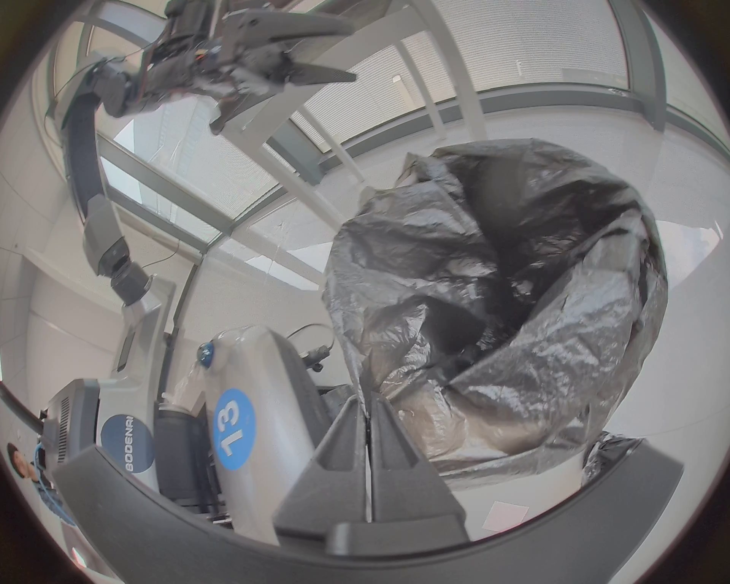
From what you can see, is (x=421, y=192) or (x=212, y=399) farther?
(x=212, y=399)

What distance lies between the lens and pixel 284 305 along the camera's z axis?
0.669 metres

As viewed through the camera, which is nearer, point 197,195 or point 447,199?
point 447,199

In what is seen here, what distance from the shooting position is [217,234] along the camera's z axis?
5.554ft

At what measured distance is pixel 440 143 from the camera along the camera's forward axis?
541 millimetres

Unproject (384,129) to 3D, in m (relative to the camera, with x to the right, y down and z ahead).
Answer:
(0.081, -0.646, 0.643)

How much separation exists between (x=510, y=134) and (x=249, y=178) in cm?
136.8

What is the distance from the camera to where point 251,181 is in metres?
1.075

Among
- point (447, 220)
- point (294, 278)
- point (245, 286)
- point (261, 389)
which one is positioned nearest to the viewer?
point (447, 220)

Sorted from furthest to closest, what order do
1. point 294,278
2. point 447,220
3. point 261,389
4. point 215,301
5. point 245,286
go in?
point 215,301
point 245,286
point 294,278
point 261,389
point 447,220

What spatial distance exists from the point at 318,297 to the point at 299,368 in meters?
0.355

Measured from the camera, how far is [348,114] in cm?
66.9

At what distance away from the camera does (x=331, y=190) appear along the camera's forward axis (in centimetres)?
81.3

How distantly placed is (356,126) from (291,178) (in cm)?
67.4

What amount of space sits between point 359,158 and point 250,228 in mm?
932

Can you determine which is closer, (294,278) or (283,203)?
(294,278)

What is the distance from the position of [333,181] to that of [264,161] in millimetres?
632

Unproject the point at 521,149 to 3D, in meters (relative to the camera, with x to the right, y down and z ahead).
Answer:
(0.140, -0.127, 0.121)

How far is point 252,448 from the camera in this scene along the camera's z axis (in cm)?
15.2

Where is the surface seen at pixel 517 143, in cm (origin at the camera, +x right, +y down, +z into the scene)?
(13.8, -13.5, 12.2)

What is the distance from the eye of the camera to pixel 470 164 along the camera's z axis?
155mm

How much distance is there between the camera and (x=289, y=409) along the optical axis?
7.32 inches

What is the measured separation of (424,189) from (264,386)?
0.259 metres
